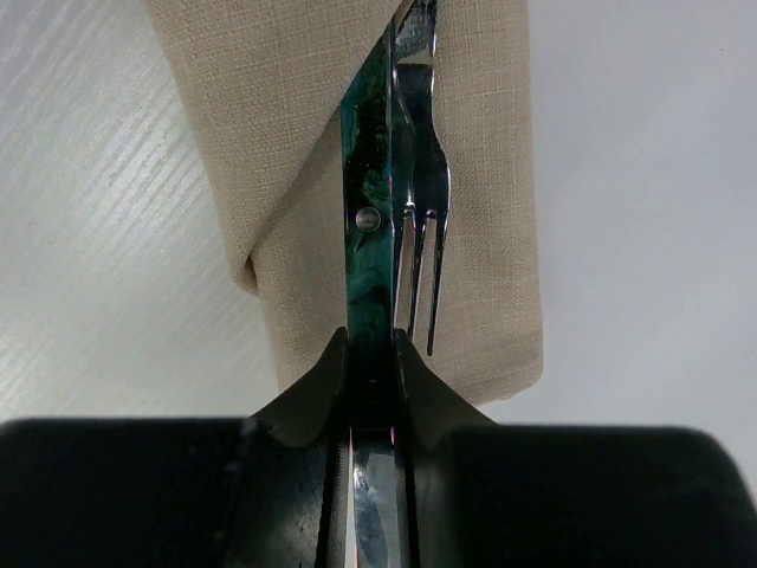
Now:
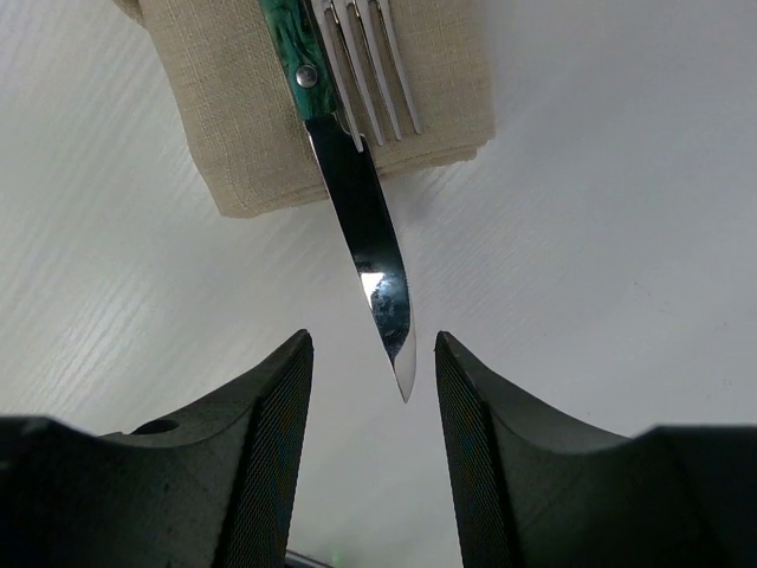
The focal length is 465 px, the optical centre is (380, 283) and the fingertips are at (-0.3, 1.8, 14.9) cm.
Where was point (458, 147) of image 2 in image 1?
[495, 389]
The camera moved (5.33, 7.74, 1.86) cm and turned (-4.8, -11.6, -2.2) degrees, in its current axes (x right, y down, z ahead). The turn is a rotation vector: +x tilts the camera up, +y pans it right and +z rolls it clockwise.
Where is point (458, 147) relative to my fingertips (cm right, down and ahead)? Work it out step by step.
Match in image 1: (495, 389)
Lens distortion: small
Corrected for the turn = (495, 389) rotated by (4.8, 11.6, 2.2) degrees = (595, 361)
Parallax in y = 361 − 147 = 214 px
Pixels from centre = 361 − 283 = 78 px
Depth = (focal length × move down − pixels from centre × move ahead) ÷ parallax = (465 × 7.74 − 78 × 1.86) ÷ 214 = (3599.1 − 145.08) ÷ 214 = 3454.02 ÷ 214 = 16.1 cm
Right of the camera = (x − centre x) × depth ÷ focal length = (458 − 380) × 16.1 ÷ 465 = 2.7 cm
Down from the camera = (y − centre y) × depth ÷ focal length = (147 − 283) × 16.1 ÷ 465 = -4.7 cm
Offset = (right, down, depth) − fingertips = (2.7, -4.7, 16.1) − (-0.3, 1.8, 14.9) = (3.0, -6.5, 1.2) cm
If I closed now, would that point be between the fingertips? no
